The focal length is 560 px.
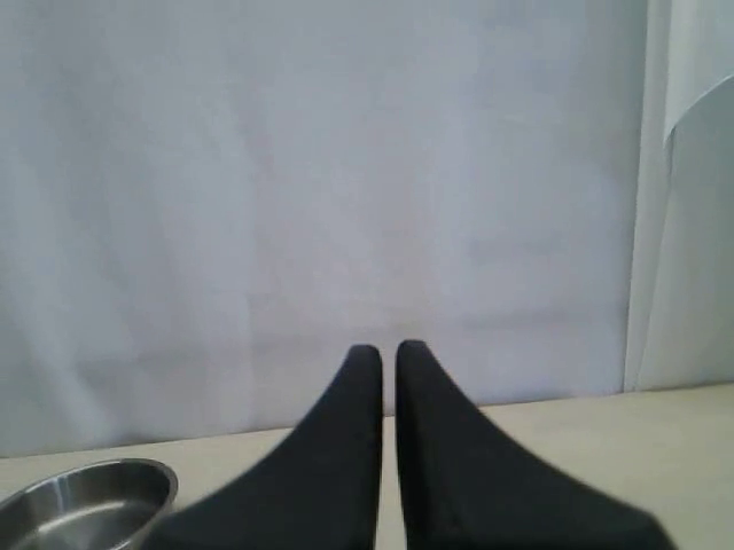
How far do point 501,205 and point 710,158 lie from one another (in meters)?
0.241

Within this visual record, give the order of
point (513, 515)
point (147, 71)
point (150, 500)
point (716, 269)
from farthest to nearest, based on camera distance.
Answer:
point (716, 269) → point (147, 71) → point (150, 500) → point (513, 515)

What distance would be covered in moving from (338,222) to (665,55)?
0.407 m

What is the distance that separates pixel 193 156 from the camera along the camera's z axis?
2.187ft

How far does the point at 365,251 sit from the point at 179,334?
10.05 inches

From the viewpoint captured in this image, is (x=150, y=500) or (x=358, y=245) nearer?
(x=150, y=500)

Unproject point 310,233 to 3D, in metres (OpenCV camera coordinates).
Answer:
(-0.068, -0.024, 0.685)

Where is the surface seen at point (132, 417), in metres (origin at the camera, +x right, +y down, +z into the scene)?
(-0.301, 0.213, 0.733)

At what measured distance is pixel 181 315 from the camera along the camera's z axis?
2.314 ft

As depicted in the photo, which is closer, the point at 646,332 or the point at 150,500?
the point at 150,500

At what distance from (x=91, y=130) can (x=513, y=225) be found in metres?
0.509

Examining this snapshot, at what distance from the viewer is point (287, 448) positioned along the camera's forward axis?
0.076 meters

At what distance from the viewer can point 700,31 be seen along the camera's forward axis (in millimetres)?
578

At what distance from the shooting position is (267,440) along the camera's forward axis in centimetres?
70.6

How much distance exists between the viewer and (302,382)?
72.4cm

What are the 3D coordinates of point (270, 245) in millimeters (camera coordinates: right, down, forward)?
(-117, -8, 688)

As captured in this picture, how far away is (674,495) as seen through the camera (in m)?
0.514

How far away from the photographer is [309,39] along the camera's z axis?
642 millimetres

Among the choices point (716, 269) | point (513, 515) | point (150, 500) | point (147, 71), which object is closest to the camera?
point (513, 515)

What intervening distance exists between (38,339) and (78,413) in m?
0.107

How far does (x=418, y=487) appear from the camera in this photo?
8.2 centimetres

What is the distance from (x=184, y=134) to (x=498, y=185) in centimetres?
37.5
